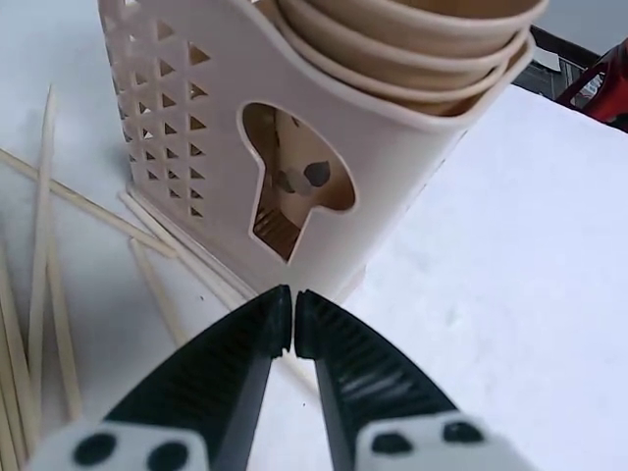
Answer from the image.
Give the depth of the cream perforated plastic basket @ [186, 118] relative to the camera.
That's 6.8in.
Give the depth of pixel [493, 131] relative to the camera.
That's 14.9in.
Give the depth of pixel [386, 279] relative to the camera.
That's 10.8in.
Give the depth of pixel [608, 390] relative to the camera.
That's 10.7in.
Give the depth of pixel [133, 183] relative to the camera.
That's 10.1in.
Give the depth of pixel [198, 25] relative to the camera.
That's 5.3in.
